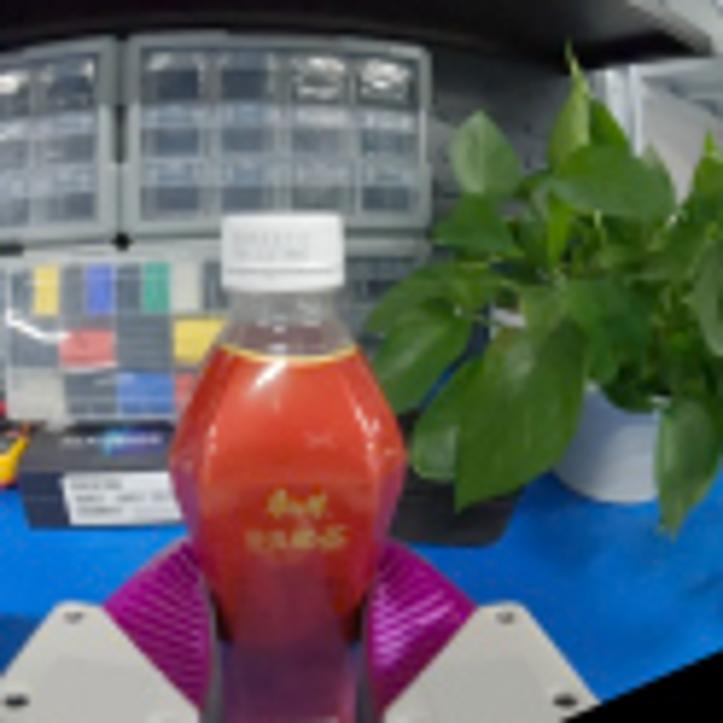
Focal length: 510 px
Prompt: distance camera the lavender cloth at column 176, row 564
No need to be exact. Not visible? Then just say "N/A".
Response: N/A

Prompt: Give me the range from the camera to pixel column 446, row 72. No need to be exact.
Response: about 59cm

